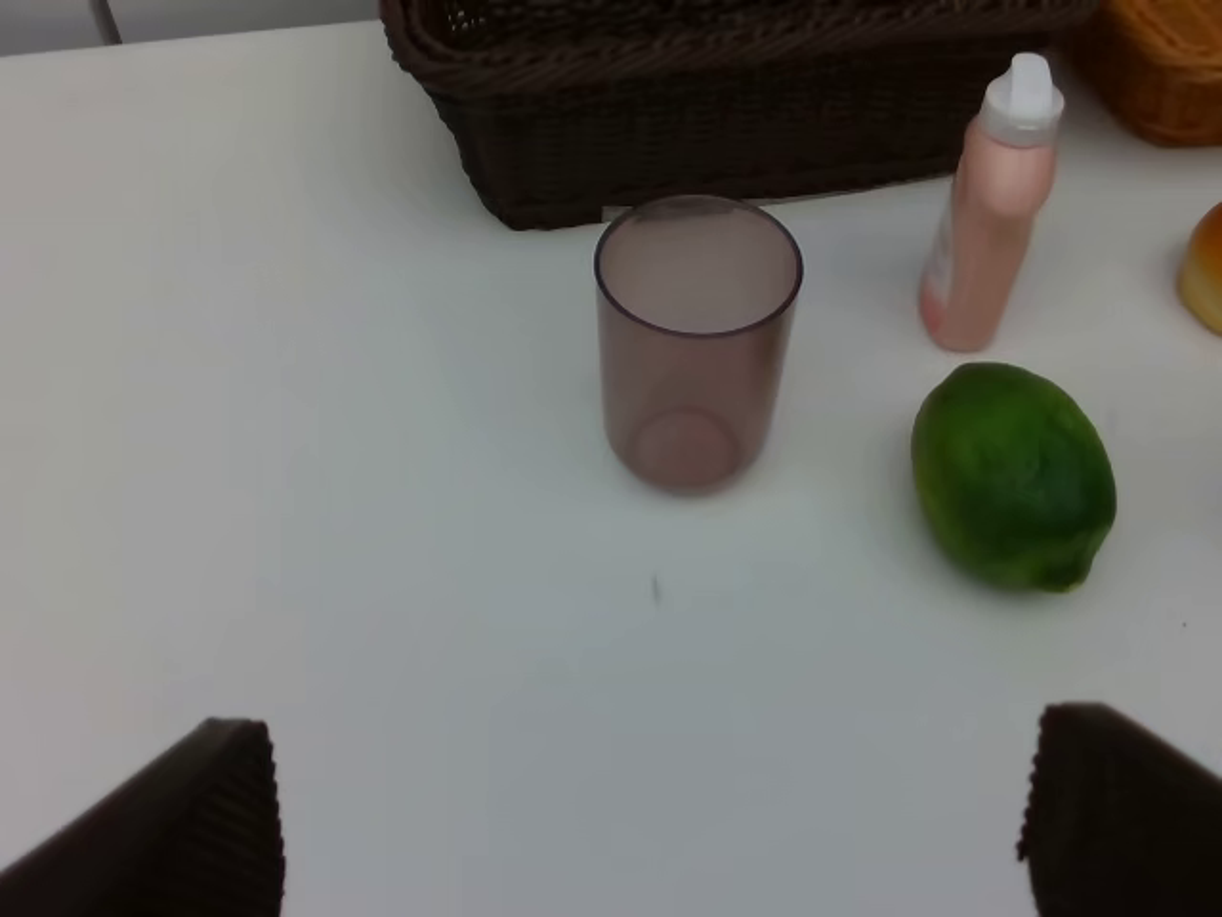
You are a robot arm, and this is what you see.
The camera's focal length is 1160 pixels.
Prompt: Which direction word would mislead someone about where the pink bottle near column 1007, row 167 is relative to the mauve cup near column 697, row 276, right or left?
Response: left

Prompt: After swapping the positions of the mauve cup near column 697, row 276 and the pink bottle near column 1007, row 167 in an editor, which side of the pink bottle near column 1007, row 167 is the mauve cup near column 697, row 276 on, right or left?
Response: right

